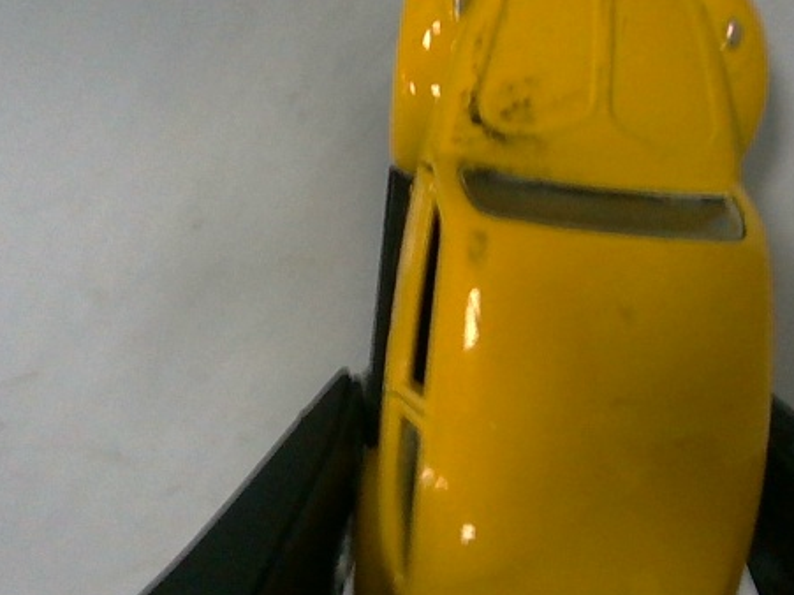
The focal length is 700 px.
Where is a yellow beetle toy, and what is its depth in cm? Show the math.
Position in the image: (580, 293)
Endpoints: (399, 287), (771, 318)
Size in the image = √((771 − 399)² + (318 − 287)²) = 373 px
Actual size ≈ 4.0 cm
Depth = focal length × actual size / size in the image = 700 × 4.0 / 373 = 7.5 cm
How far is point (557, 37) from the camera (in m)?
0.082
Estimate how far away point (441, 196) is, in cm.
7.5
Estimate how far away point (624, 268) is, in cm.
7.2
